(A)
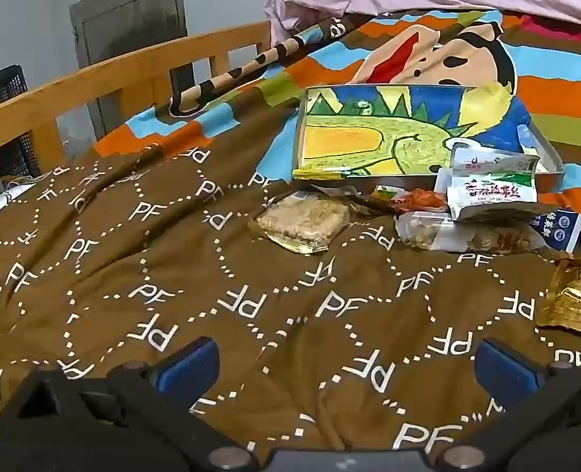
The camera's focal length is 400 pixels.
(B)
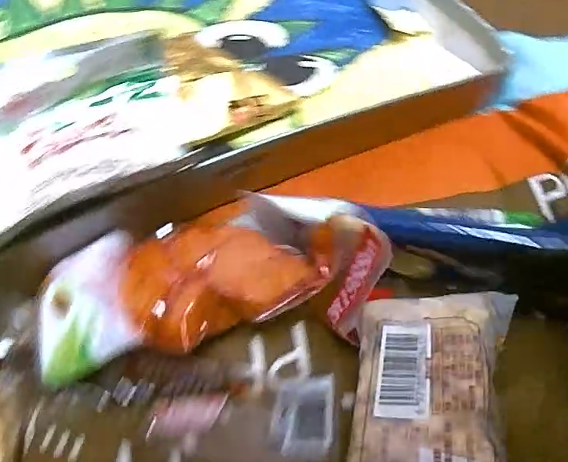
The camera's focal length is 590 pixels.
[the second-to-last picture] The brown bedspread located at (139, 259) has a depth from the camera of 0.358 m.
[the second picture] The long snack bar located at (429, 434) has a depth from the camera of 0.128 m.
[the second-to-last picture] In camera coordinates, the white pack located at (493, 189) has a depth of 0.378 m.
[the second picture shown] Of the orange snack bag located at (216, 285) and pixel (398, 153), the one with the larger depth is pixel (398, 153).
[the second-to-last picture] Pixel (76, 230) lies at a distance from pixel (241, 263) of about 0.195 m.
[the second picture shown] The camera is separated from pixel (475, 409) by 0.132 m.
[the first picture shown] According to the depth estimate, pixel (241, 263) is 0.350 m from the camera.
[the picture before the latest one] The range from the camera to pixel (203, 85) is 0.675 m.
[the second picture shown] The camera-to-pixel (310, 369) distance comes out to 0.190 m.
